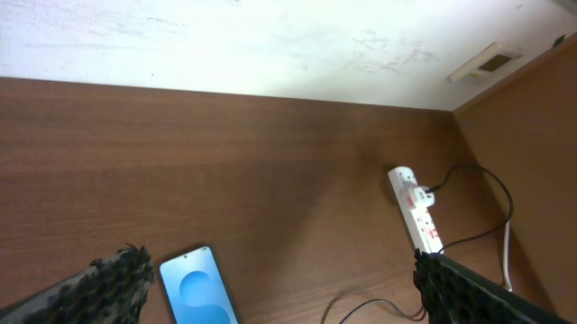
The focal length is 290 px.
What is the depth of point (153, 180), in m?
0.442
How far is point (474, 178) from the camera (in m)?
0.857
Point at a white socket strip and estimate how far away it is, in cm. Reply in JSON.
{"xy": [401, 175], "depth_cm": 67.2}
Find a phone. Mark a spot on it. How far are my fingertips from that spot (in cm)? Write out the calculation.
Where the fingertips would meet: pixel (285, 266), depth: about 9.5 cm
Phone: pixel (201, 305), depth: about 39.2 cm
Ahead = object depth - fingertip depth = 39.2 - 9.5 = 29.7 cm
Right of the fingertips: about -11.7 cm
Down from the fingertips: about 16.0 cm
Straight-line distance = sqrt(ahead^2 + right^2 + down^2) = sqrt(29.7^2 + (-11.7)^2 + 16.0^2) = 35.7 cm
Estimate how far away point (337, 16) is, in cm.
46.7
